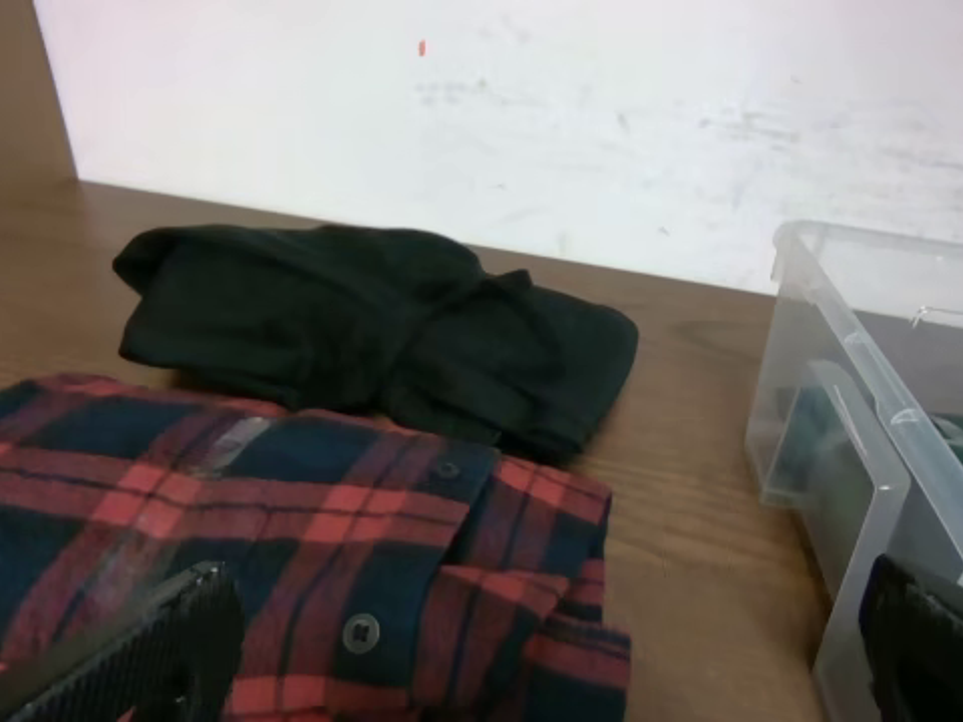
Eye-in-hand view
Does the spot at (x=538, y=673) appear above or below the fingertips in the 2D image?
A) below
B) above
A)
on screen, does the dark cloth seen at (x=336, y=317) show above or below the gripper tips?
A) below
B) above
B)
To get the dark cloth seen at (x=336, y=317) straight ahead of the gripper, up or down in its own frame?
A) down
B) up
A)
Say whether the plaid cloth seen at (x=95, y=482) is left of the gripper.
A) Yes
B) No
A)
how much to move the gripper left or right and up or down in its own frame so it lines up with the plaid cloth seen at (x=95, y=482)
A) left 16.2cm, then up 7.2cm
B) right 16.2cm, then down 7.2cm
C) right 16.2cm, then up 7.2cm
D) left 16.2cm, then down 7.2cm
D)
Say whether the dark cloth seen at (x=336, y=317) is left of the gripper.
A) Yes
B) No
A)
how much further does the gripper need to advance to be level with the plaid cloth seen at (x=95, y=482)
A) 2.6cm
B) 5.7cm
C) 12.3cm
C)
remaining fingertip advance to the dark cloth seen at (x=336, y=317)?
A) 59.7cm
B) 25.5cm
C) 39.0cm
B)
